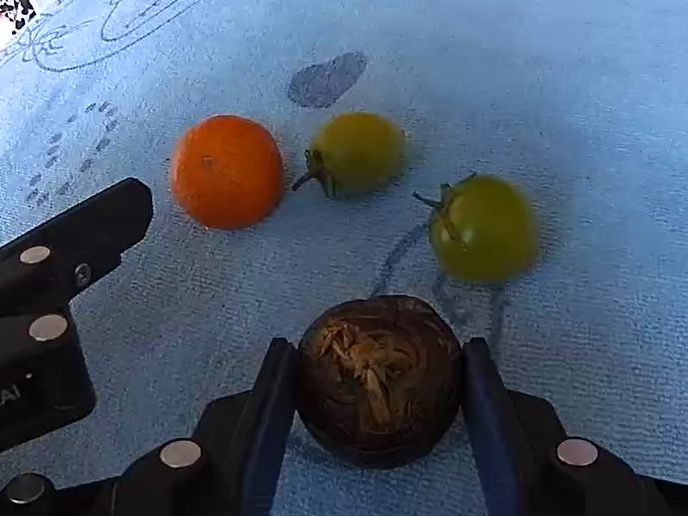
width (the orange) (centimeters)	4
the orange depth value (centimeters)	17
